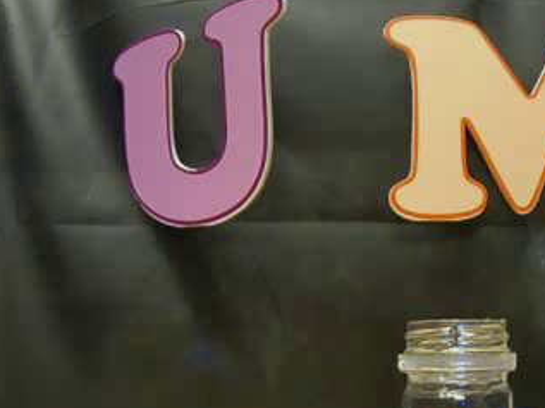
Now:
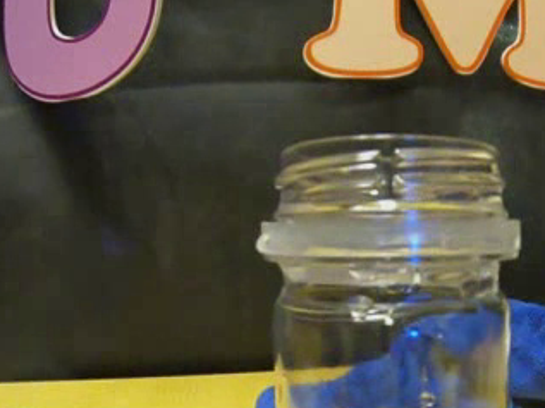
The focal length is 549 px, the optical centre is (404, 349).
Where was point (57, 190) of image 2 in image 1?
[178, 304]
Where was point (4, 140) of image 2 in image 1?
[130, 254]
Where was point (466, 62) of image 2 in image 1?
[524, 203]
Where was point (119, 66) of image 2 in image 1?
[236, 202]
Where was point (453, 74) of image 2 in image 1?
[513, 214]
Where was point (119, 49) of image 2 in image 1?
[236, 187]
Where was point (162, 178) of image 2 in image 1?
[271, 301]
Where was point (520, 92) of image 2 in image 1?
out of view
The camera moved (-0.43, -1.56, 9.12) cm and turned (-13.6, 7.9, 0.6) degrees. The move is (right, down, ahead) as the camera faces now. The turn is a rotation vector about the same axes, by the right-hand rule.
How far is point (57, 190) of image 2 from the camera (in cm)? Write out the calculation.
In image 1: (178, 304)
Lens distortion: too large to triangulate
Estimated depth ~ 44.1 cm
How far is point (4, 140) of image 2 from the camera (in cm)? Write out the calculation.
In image 1: (130, 254)
Lens distortion: too large to triangulate
Estimated depth ~ 40.9 cm
